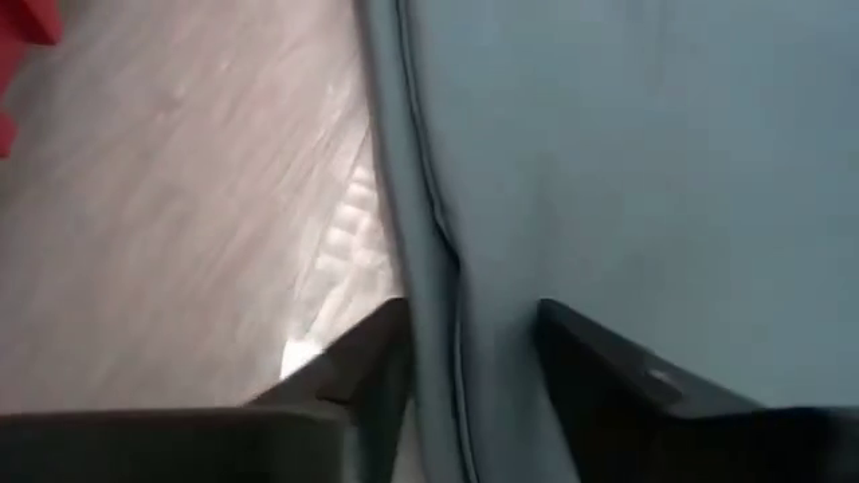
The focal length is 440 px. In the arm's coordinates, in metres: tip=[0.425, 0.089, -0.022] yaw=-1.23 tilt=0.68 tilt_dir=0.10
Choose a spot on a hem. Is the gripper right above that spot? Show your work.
Hem: pixel (447, 332)
Spot straight below the gripper: (473, 321)
Gap right in the picture ≈ -0.008 m
Gap up in the picture ≈ -0.004 m
Picture right, in the arm's axes = (cos(yaw), sin(yaw)) = (cos(-1.23), sin(-1.23)) = (0.334, -0.942)
Picture up, in the arm's axes = (-sin(yaw), cos(yaw)) = (0.942, 0.334)
Move = gap right × picture right + gap up × picture up = -0.008 × (0.334, -0.942) + (-0.004) × (0.942, 0.334) = (-0.006, 0.006) m
New position = tip + move = (0.425, 0.089) + (-0.006, 0.006) = (0.419, 0.095) m
Length of the move = √((-0.006)² + 0.006²) = 0.008 m
Lined up (within 0.02 m)? 0.008 < 0.02, so yes
